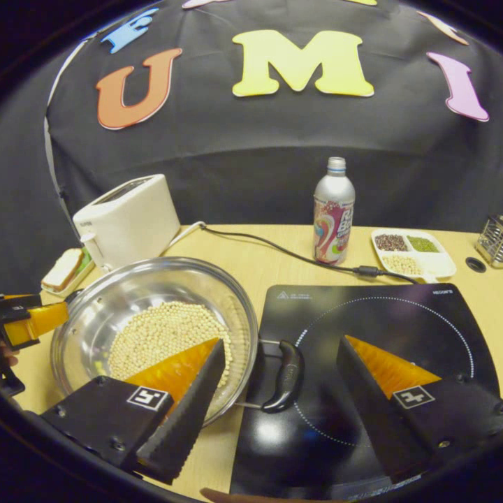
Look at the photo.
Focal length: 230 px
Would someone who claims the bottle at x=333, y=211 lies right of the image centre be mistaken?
No.

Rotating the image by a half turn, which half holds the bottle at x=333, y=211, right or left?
Left.

